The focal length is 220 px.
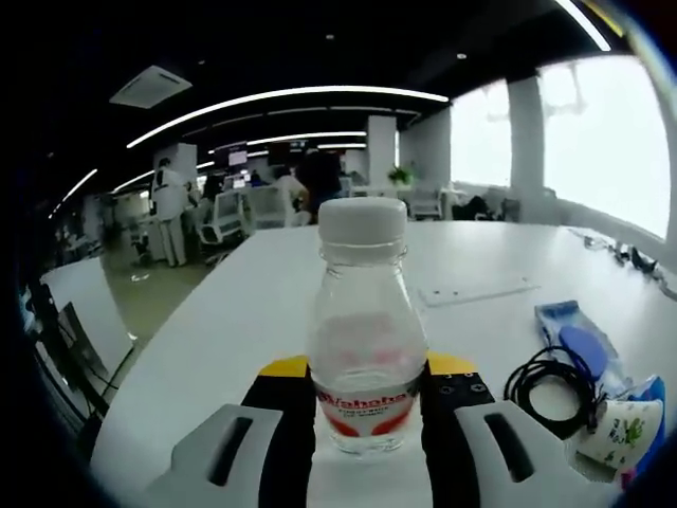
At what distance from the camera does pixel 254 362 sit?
22.2 cm

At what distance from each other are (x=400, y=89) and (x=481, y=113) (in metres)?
1.466

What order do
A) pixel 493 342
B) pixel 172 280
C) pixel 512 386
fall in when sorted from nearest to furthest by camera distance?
pixel 512 386, pixel 493 342, pixel 172 280

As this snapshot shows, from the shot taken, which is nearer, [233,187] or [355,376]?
[355,376]

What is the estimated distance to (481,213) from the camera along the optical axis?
2.273 meters

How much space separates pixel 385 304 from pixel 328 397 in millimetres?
50

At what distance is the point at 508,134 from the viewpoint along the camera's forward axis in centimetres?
233.0

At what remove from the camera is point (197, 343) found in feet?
0.774

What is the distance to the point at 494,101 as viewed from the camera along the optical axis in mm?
2346

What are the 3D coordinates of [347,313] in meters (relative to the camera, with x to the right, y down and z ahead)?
(-0.005, 0.019, 0.078)

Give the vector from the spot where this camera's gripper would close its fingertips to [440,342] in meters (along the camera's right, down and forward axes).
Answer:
(0.102, 0.052, 0.131)

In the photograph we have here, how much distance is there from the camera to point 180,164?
10.938 ft

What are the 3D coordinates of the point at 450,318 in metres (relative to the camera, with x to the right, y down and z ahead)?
(0.129, 0.084, 0.301)

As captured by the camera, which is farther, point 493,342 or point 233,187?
point 233,187

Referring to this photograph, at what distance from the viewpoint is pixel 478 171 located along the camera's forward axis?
3.221 metres

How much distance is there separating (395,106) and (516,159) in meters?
3.381

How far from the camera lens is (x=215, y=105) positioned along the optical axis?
2.679 metres

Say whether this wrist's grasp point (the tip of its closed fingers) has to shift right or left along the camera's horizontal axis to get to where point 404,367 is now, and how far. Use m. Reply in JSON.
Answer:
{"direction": "right", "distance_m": 0.020}

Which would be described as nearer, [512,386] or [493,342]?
[512,386]

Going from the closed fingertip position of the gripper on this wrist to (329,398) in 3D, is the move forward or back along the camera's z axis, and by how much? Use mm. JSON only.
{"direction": "back", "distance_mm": 40}

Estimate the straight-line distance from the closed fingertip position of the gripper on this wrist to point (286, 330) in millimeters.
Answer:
192

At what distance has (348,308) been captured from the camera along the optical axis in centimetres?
7.8

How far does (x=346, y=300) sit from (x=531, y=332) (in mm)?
313

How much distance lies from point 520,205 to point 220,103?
495.2cm

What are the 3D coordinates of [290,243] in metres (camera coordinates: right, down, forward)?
(-0.214, -0.049, 0.656)

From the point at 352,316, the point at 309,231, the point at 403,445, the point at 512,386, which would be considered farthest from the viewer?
the point at 309,231

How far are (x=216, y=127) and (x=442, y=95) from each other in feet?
16.526
